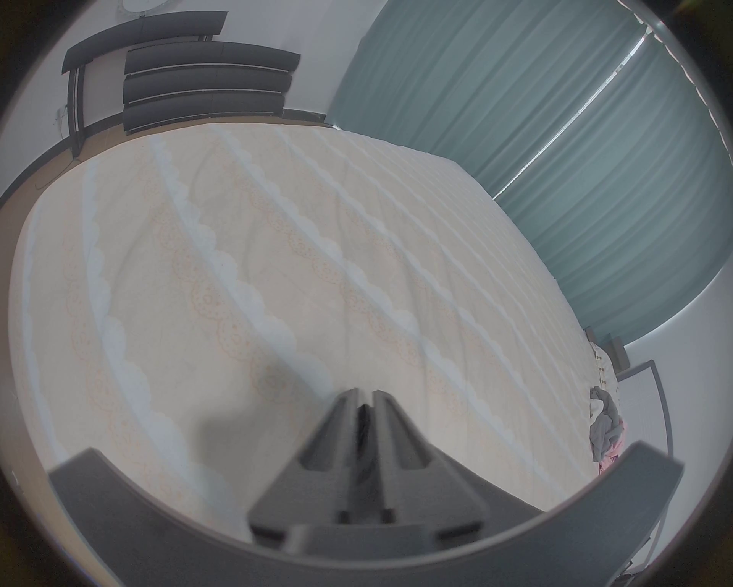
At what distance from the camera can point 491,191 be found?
3.622 feet

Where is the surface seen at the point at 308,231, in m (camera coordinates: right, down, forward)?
(-0.048, -0.052, 0.160)

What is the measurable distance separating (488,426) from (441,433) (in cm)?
6.6

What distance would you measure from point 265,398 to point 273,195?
165 millimetres

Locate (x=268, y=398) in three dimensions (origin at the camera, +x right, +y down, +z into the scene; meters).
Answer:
(-0.050, 0.053, 0.088)

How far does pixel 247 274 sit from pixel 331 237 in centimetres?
7.9

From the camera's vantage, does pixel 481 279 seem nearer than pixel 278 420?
No

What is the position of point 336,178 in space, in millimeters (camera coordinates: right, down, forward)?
(-37, -145, 227)

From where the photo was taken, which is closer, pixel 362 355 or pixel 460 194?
pixel 362 355

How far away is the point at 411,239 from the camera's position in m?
0.230

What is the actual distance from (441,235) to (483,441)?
0.856 ft

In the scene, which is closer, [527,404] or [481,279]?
[527,404]

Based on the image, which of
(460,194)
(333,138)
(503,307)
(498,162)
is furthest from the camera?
(498,162)

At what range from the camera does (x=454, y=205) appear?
41.2cm

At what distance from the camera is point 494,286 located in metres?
0.286

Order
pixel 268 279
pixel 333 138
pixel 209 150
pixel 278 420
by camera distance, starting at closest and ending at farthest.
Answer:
pixel 278 420
pixel 268 279
pixel 209 150
pixel 333 138

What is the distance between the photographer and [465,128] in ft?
3.325

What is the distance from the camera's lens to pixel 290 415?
8.8cm

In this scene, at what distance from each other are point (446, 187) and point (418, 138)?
119.3 centimetres

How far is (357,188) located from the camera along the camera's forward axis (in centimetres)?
23.7

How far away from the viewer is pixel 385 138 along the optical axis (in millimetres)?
1407

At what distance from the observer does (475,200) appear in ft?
1.958

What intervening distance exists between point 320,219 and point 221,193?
0.091m
